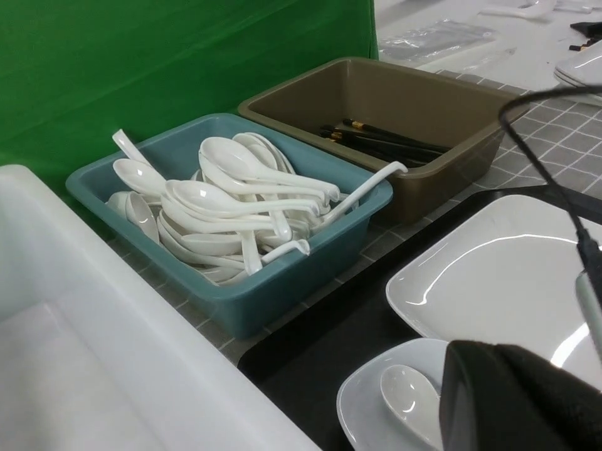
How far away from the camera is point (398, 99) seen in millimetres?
824

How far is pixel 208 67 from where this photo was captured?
0.737 meters

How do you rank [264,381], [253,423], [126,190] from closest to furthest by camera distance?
[253,423] < [264,381] < [126,190]

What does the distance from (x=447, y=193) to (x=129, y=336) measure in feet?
1.385

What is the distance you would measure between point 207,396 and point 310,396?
0.570ft

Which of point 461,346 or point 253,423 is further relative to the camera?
point 253,423

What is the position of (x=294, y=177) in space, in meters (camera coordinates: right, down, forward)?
(-0.007, -0.050, 0.591)

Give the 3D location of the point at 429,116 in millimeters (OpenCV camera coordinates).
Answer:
(178, -151, 796)

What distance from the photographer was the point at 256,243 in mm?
544

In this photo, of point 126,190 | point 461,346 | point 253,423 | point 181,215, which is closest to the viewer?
point 461,346

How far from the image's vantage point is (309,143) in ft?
2.194

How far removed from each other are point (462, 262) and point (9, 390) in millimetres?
456

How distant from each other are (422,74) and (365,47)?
6.79 inches

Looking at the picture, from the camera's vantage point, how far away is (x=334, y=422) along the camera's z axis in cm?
45.3

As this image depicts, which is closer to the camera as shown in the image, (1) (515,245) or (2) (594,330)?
(2) (594,330)

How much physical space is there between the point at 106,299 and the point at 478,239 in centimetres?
38.5

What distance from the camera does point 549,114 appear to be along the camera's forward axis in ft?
2.807

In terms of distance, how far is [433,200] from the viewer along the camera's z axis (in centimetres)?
65.8

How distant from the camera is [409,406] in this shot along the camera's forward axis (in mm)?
441

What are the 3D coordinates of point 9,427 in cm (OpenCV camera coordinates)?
(-25.2, 17.5, 48.0)

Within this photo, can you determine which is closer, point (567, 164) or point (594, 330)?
point (594, 330)

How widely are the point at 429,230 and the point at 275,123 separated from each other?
236 millimetres

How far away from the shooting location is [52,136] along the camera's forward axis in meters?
0.629
